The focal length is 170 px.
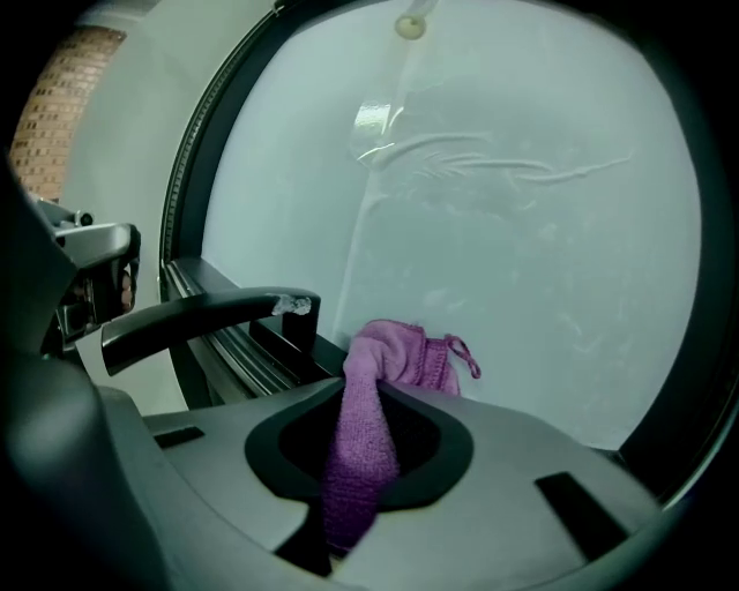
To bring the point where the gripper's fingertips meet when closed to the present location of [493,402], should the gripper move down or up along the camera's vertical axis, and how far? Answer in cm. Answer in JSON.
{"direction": "down", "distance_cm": 3.6}

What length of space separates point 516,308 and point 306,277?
0.603 ft

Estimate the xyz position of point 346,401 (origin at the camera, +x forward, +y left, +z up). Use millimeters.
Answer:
(91, 13, -62)

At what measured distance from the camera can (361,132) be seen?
0.129m

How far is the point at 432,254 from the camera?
121 millimetres

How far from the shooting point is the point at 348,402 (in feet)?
0.299

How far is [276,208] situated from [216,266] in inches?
8.21

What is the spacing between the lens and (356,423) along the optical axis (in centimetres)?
8.3

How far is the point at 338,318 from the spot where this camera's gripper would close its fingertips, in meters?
0.066

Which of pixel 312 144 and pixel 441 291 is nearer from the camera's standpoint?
pixel 441 291

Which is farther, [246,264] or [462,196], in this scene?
[246,264]

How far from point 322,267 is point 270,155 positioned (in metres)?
0.187

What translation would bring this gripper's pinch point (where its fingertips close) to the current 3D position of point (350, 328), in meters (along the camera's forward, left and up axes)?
(0.051, 0.011, 0.021)

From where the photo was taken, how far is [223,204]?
24.4 centimetres

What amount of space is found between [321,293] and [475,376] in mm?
153

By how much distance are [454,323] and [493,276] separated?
4.4 cm

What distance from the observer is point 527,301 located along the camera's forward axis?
9.7 centimetres

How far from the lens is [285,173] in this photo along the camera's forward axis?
0.171m

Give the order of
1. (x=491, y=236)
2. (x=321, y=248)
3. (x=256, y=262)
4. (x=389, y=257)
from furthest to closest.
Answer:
1. (x=256, y=262)
2. (x=321, y=248)
3. (x=389, y=257)
4. (x=491, y=236)

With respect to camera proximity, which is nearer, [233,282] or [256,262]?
[256,262]

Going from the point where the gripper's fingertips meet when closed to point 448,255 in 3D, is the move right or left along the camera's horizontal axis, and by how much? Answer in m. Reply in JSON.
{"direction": "right", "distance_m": 0.063}

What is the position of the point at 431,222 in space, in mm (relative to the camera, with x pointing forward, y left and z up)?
(119, -45, 53)

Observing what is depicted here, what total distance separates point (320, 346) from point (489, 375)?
13.2 centimetres

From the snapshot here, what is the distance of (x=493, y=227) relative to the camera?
0.101 metres

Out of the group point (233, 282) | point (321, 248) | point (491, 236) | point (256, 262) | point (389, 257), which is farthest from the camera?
point (233, 282)

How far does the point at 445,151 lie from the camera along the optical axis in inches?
4.16

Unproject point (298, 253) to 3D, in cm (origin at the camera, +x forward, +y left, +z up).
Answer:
(17.3, 7.5, 4.3)
